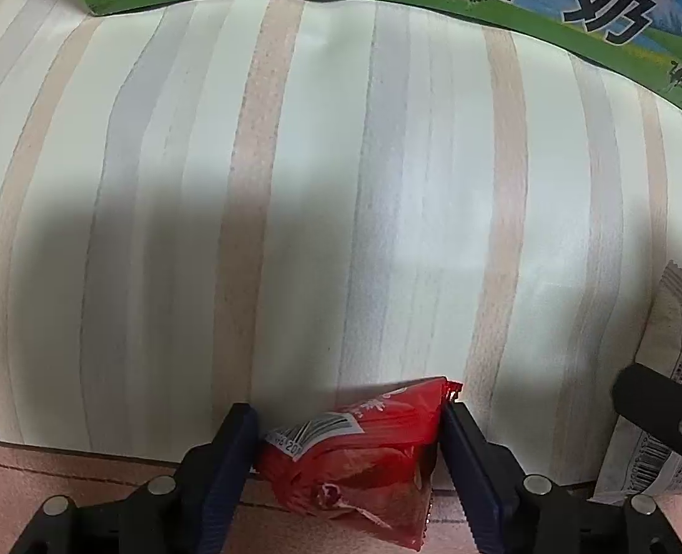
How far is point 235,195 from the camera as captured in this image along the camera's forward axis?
0.12 metres

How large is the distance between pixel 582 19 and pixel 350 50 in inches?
4.30

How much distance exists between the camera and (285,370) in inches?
4.52

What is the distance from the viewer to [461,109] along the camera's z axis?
0.406 feet

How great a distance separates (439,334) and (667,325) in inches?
3.77

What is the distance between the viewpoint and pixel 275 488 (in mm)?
96

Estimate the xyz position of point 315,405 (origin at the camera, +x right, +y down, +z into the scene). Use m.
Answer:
(-0.008, 0.040, 0.115)

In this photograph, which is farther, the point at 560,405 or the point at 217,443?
the point at 560,405

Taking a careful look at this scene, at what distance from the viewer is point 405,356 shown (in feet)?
0.39

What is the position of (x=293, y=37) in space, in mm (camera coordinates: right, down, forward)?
(-18, -91, 125)

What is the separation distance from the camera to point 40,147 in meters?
0.11

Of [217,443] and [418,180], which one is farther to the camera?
[418,180]

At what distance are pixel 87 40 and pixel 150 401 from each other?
156 millimetres

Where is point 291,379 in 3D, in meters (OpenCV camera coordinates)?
(-0.015, 0.031, 0.115)

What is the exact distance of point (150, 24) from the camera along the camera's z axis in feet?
0.40

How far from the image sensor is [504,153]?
0.403 feet

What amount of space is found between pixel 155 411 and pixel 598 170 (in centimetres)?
18.6

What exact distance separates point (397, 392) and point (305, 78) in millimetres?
109

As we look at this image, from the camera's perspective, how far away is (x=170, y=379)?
0.11m

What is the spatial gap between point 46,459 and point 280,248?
0.403ft
